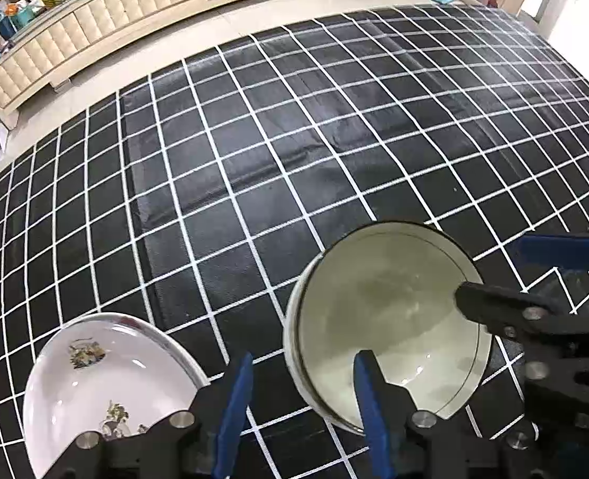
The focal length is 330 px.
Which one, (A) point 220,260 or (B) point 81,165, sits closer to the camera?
(A) point 220,260

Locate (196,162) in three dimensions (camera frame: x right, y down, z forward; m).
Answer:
(-0.098, -0.078, 0.309)

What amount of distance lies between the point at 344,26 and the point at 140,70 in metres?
1.073

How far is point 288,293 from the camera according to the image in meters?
0.248

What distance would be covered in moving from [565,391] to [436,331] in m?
0.121

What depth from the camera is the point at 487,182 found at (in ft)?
0.929

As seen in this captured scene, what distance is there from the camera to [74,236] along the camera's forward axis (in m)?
0.285

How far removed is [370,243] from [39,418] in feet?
0.926

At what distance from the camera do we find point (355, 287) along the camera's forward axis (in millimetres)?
175

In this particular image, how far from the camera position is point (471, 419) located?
194 millimetres

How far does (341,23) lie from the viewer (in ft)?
1.358

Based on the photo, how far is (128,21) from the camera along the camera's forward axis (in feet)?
3.542

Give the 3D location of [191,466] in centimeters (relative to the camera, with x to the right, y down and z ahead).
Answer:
(-2.5, 5.2, 6.0)

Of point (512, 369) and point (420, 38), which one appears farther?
point (420, 38)

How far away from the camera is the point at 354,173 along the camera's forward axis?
0.957 feet

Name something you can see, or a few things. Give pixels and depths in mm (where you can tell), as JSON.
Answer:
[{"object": "white bowl", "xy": [388, 318], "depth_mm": 179}, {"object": "black grid cloth", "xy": [296, 155], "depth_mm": 304}, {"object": "long cream cabinet", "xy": [94, 23]}]

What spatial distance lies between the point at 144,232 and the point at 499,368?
1.093ft

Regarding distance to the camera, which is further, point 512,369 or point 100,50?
point 100,50
